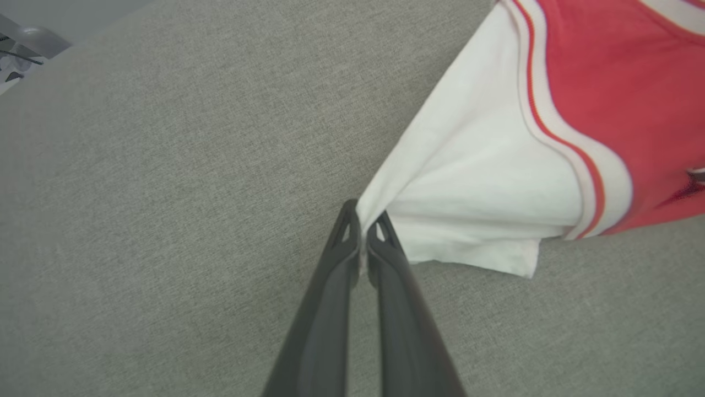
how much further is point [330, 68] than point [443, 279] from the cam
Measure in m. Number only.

0.024

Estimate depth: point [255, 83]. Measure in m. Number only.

0.174

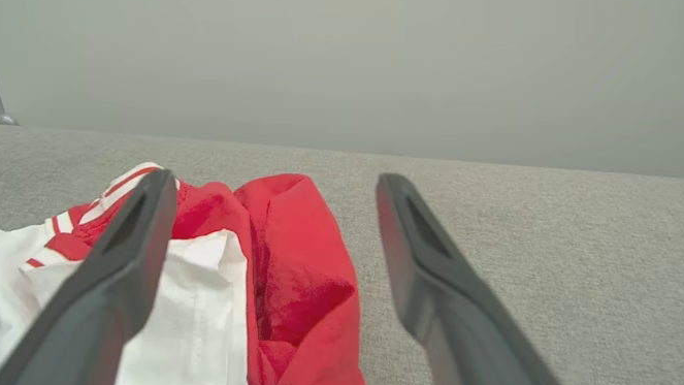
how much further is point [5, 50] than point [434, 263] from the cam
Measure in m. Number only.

0.632

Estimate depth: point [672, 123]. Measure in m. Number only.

0.600

